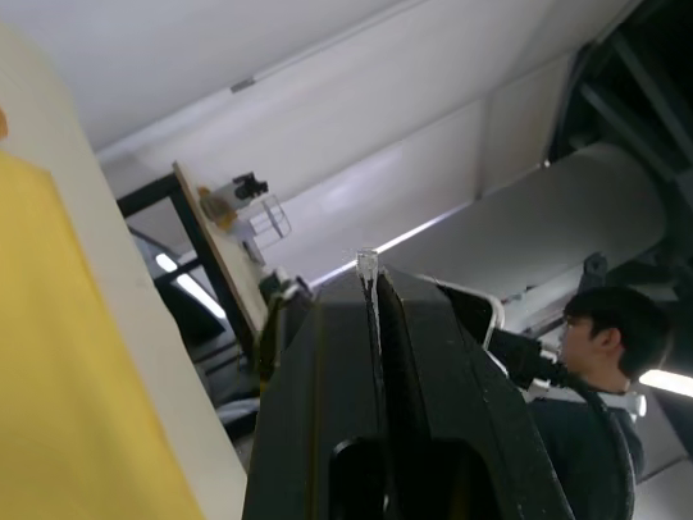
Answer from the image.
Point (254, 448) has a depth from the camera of 6.2 centimeters.
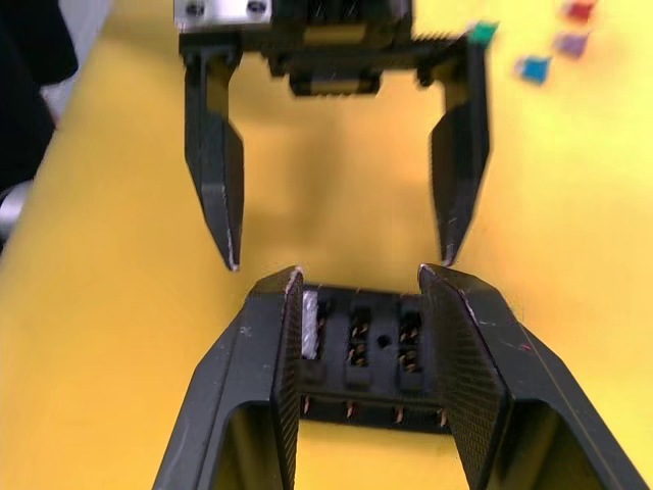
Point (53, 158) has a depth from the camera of 19.7 centimeters.
